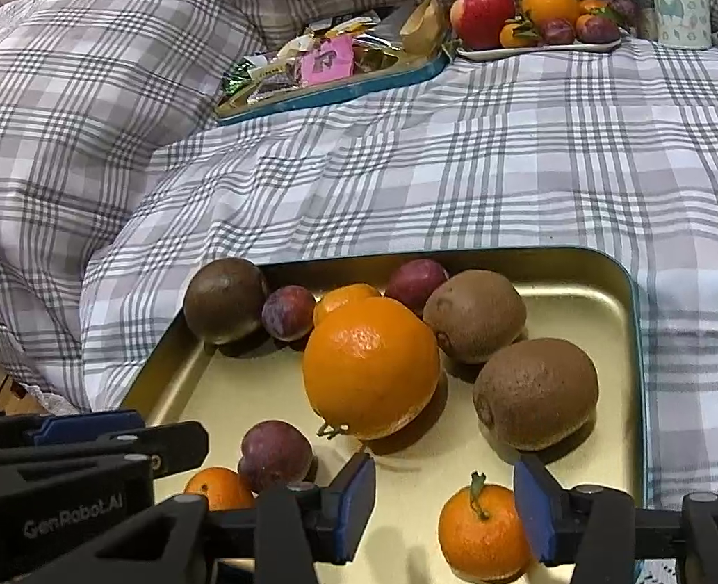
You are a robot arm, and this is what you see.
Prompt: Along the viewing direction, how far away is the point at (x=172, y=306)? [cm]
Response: Roughly 42.5 centimetres.

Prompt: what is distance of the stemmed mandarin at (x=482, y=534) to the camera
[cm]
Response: Roughly 18.8 centimetres.

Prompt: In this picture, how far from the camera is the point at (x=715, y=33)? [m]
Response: Roughly 0.439 metres.

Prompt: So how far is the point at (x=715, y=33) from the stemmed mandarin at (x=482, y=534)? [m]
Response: Roughly 0.591 metres.

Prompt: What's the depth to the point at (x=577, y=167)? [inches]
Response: Roughly 13.8 inches.

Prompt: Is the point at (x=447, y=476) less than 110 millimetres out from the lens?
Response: Nope.

